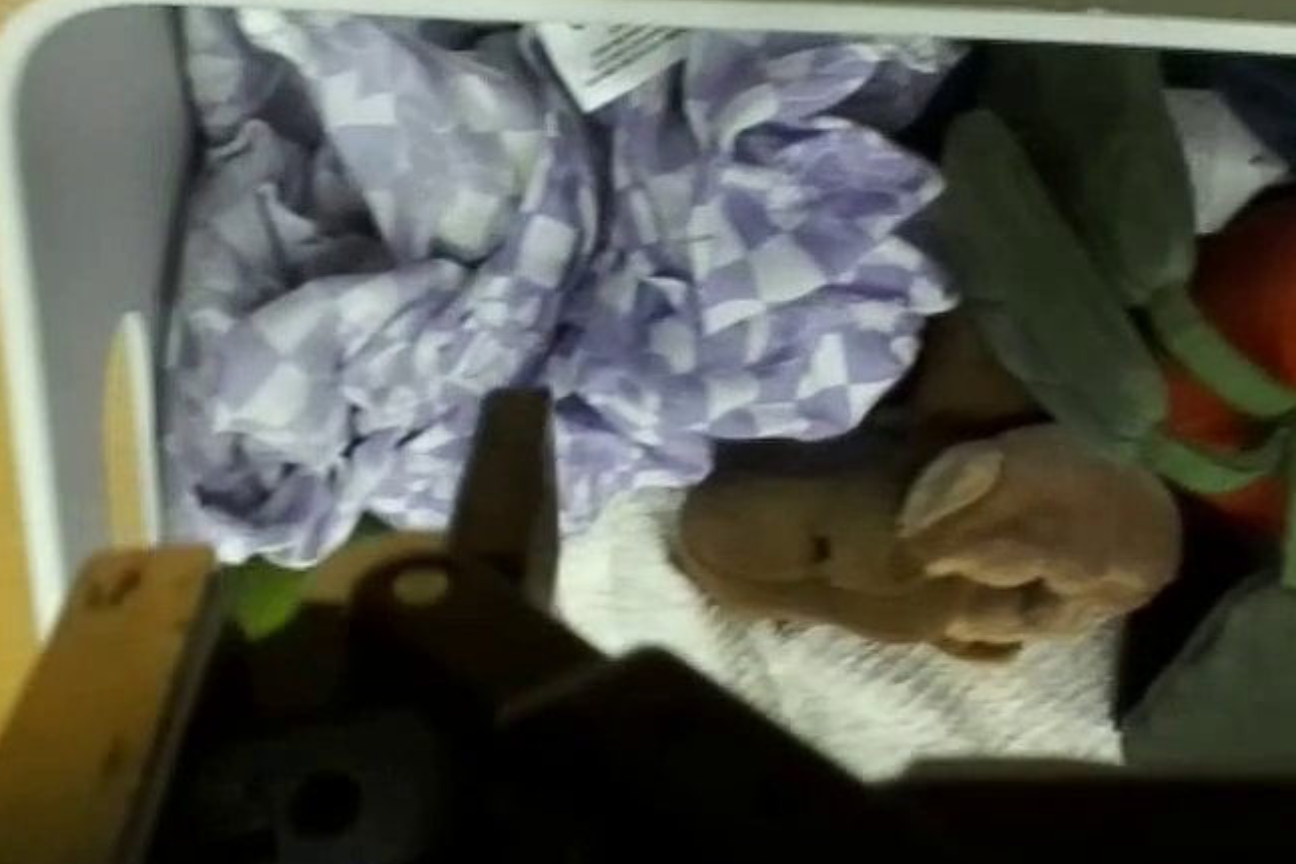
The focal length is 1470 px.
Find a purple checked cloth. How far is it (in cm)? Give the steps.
Location: (644, 257)
Endpoints: (179, 283), (925, 315)
Size in pixels = √((925 − 179)² + (315 − 283)²) = 747 px
Real size ≈ 17.5 cm
Depth = focal length × real size ÷ size in pixels = 1470 × 17.5 ÷ 747 = 34.4 cm
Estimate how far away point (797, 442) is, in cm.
36.5
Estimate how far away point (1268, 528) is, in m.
0.346
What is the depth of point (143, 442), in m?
0.339
